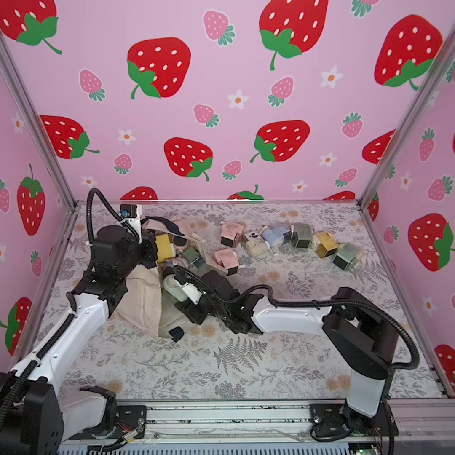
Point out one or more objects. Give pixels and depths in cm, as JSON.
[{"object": "cream white pencil sharpener", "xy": [256, 245], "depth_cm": 105.4}, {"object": "mint green pencil sharpener", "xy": [348, 257], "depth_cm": 100.6}, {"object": "grey green pencil sharpener", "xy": [302, 234], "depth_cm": 106.2}]
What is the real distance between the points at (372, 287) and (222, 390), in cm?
58.7
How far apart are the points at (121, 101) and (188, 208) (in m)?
0.453
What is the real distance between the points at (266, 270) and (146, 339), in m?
0.447
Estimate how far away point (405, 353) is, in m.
0.862
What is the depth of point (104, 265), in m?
0.618
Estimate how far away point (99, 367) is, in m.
0.843
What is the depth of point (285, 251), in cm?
109.2
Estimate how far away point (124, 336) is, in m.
0.893
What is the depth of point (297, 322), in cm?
55.9
